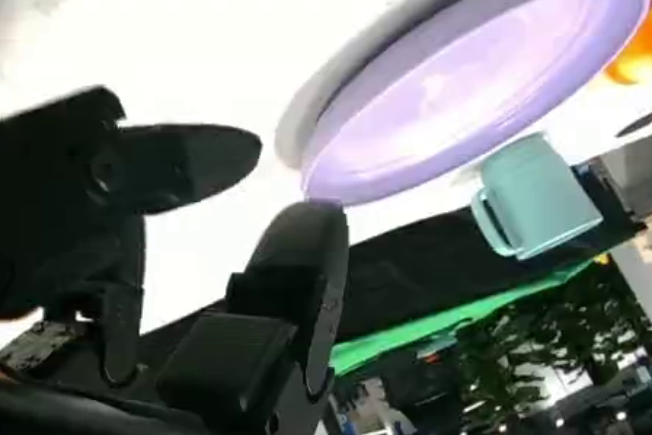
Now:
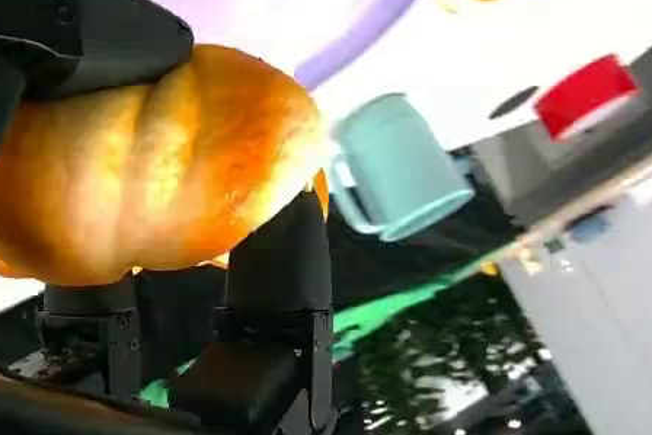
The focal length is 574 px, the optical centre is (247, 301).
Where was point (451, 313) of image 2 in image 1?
[557, 300]
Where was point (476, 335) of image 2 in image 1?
[582, 322]
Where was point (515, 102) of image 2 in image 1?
[644, 121]
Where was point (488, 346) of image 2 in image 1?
[596, 335]
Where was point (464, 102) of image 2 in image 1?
[594, 130]
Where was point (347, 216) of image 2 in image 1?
[490, 241]
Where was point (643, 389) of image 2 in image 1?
out of view
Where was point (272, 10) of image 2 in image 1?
[457, 106]
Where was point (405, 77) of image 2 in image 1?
[545, 122]
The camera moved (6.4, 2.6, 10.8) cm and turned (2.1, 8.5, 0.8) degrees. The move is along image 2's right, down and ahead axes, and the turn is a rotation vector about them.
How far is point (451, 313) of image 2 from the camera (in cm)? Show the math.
In image 1: (557, 300)
Lens distortion: small
Corrected for the turn = (557, 300) rotated by (-2.1, -8.5, -0.8) degrees = (455, 317)
Parallax in x = 455 − 451 = 4 px, too small to triangulate
Estimated depth ≈ 384.0 cm
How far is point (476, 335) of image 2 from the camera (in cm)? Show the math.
In image 1: (582, 322)
Lens distortion: small
Corrected for the turn = (582, 322) rotated by (-2.1, -8.5, -0.8) degrees = (477, 337)
Parallax in y = 337 − 335 = 2 px, too small to triangulate
Estimated depth ≈ 381.6 cm
